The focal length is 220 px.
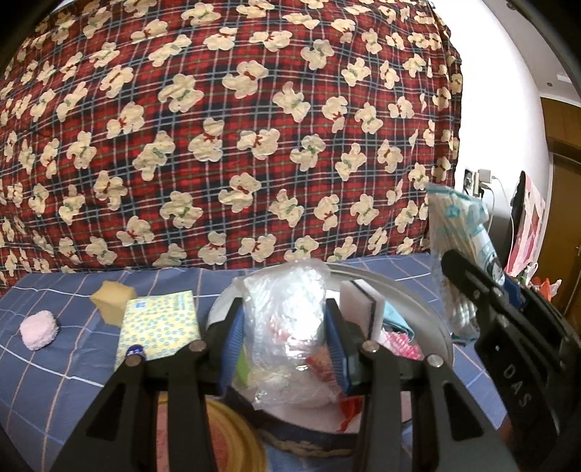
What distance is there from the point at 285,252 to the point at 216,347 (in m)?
0.404

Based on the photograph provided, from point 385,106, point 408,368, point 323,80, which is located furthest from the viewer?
point 385,106

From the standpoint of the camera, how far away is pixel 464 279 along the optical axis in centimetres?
9.5

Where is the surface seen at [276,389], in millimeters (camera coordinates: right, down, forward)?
(-4, 75, 100)

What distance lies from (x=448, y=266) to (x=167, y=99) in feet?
1.389

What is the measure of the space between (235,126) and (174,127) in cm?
10.4

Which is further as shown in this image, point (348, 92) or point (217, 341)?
point (348, 92)

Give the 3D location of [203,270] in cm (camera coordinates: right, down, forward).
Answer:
(-15.6, 4.3, 41.2)

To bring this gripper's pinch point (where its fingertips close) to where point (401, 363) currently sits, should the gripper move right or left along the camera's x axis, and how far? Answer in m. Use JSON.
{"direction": "right", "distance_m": 0.046}

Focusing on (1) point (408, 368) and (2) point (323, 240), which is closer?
(1) point (408, 368)

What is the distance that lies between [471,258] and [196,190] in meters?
0.387

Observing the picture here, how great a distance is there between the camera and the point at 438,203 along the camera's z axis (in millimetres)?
117

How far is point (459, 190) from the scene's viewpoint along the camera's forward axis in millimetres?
576

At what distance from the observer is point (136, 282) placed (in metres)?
0.352

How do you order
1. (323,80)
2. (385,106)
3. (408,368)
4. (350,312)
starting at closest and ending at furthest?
(408,368), (350,312), (323,80), (385,106)

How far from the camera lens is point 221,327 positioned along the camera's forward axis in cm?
9.0

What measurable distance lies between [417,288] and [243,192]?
1.327ft

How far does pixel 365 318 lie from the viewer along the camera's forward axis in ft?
0.631

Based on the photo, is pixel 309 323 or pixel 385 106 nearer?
pixel 309 323

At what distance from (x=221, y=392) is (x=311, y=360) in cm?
5.3

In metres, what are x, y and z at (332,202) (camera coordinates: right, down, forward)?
(0.103, -0.099, 0.461)

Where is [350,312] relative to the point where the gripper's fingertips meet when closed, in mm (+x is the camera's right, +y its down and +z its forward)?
(67, 30, 82)

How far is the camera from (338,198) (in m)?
0.462

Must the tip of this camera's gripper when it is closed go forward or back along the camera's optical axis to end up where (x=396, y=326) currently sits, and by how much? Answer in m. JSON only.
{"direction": "forward", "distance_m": 0.094}

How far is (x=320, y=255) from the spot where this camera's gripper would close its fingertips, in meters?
0.386

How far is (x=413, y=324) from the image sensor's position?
262mm

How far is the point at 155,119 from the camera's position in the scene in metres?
0.277
